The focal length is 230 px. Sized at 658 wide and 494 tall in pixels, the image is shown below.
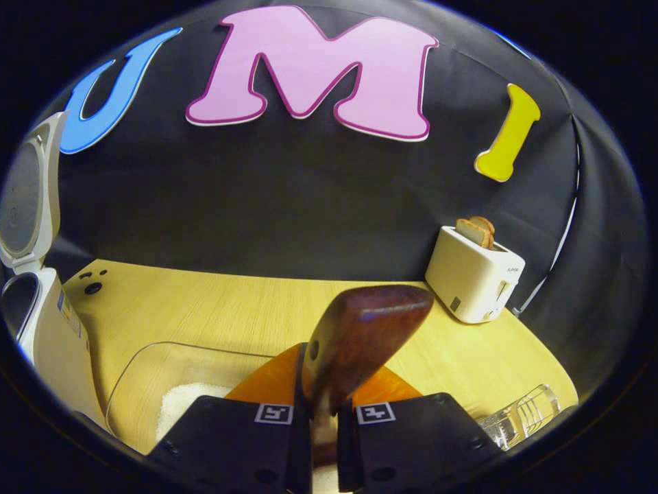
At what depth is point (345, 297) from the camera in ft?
0.19

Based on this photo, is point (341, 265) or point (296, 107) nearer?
point (296, 107)

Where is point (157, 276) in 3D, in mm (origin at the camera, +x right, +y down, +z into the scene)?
(-379, 71, 373)

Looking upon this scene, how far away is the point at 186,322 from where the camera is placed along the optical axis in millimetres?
285

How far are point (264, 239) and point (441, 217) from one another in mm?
366

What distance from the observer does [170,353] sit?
21.8 centimetres

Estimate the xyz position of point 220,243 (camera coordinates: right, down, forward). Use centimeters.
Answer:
(-20.4, -0.9, 37.7)

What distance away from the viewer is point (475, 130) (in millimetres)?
291

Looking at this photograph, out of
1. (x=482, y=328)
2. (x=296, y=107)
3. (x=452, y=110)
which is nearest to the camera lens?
(x=296, y=107)

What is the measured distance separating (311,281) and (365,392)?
0.39 metres

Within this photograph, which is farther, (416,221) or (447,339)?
(416,221)

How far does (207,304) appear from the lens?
1.113ft

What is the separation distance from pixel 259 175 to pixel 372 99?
0.698ft

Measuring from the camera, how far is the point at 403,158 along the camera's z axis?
322 millimetres

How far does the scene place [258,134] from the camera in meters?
0.26

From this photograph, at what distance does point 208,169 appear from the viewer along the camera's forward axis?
0.28 m

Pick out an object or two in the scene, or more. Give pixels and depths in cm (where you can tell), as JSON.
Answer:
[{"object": "dark brown wooden spoon", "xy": [366, 336], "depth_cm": 5.4}, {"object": "clear tray", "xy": [149, 378]}, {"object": "white toaster", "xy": [471, 281], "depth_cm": 34.4}, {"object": "clear glass", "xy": [519, 415]}]

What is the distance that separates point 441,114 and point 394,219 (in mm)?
245
